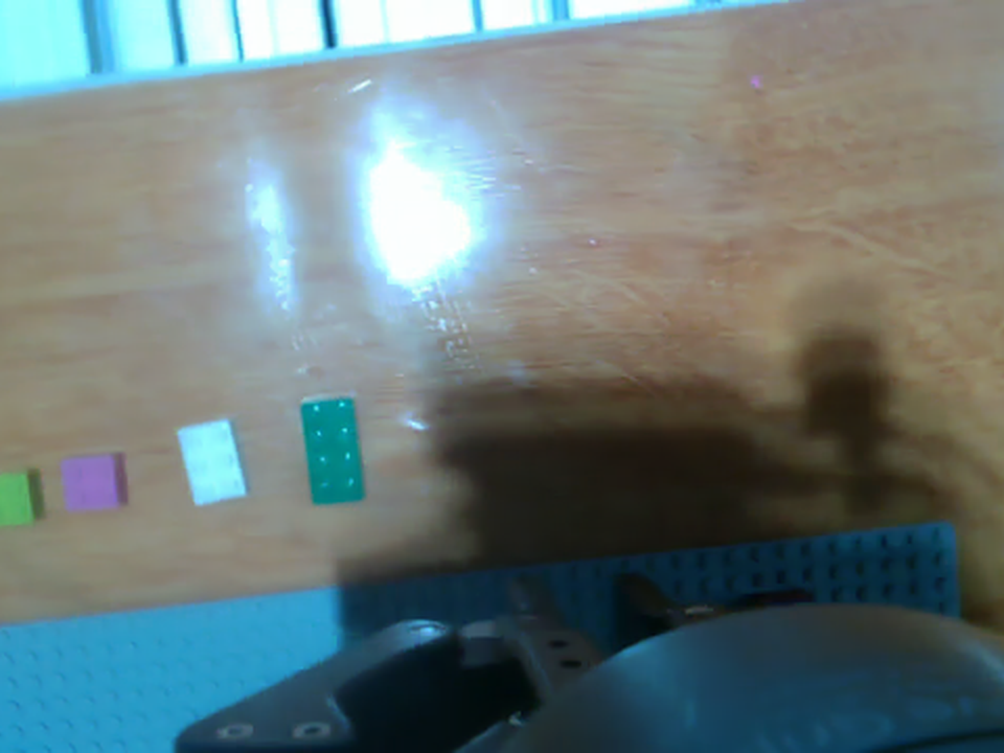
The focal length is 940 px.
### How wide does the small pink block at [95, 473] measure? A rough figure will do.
approx. 2 cm

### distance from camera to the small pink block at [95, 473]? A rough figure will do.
approx. 29 cm

